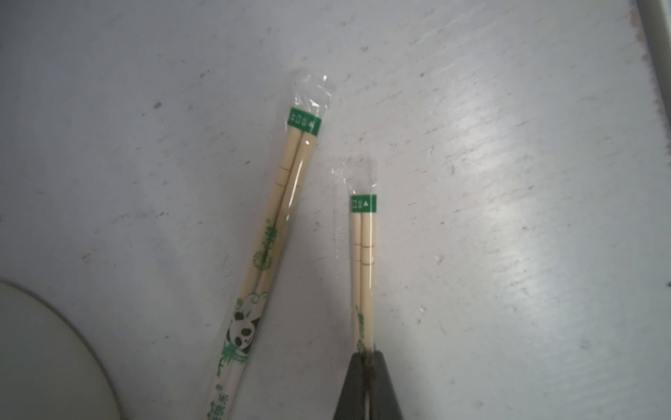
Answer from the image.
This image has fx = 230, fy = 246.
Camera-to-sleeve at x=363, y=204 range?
9.2 cm
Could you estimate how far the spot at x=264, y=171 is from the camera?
9.6 cm
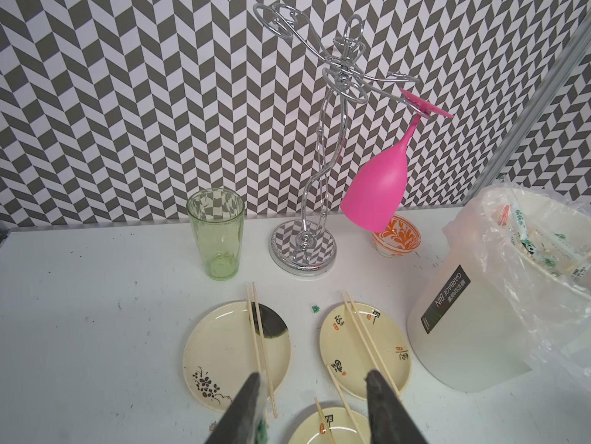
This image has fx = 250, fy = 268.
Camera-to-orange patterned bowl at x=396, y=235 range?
58.6 cm
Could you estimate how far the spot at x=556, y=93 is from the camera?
59.0 cm
